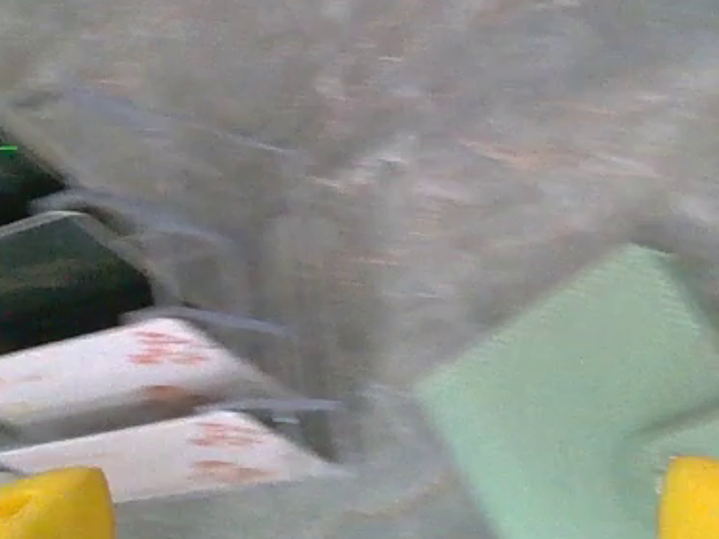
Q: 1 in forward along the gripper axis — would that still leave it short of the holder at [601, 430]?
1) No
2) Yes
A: 2)
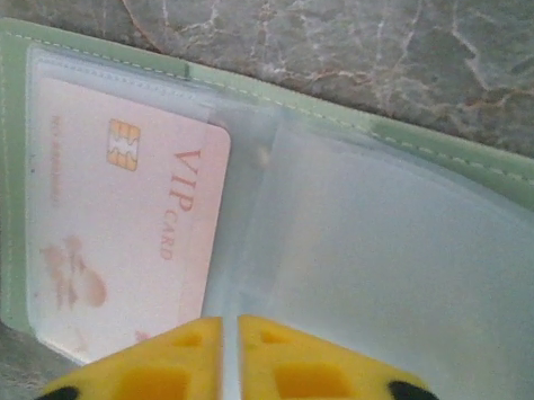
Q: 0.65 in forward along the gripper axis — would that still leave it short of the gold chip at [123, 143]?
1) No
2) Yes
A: 2)
